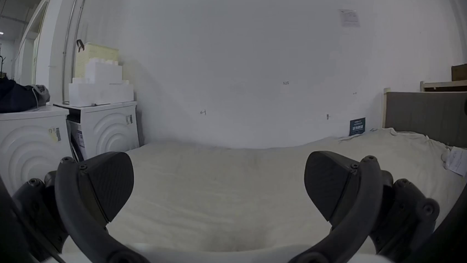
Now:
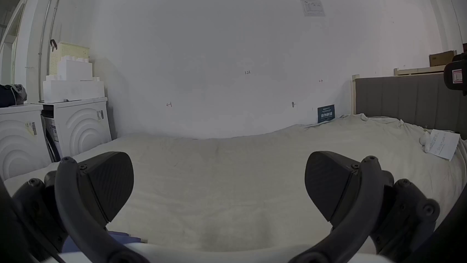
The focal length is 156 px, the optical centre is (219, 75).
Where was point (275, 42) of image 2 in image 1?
[312, 52]
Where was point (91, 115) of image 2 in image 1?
[120, 119]
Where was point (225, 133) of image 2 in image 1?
[258, 144]
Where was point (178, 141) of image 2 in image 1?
[211, 151]
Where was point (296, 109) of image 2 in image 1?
[330, 122]
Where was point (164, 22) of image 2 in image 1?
[199, 27]
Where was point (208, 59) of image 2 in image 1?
[245, 68]
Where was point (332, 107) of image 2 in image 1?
[363, 120]
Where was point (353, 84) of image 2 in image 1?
[384, 97]
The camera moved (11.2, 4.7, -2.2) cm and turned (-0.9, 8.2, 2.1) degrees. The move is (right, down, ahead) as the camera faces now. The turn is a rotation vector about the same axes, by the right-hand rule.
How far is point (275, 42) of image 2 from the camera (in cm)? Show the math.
In image 1: (312, 52)
Lens distortion: too large to triangulate
Estimated depth: about 117.1 cm
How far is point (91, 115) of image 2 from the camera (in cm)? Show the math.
In image 1: (120, 119)
Lens distortion: too large to triangulate
Estimated depth: about 95.9 cm
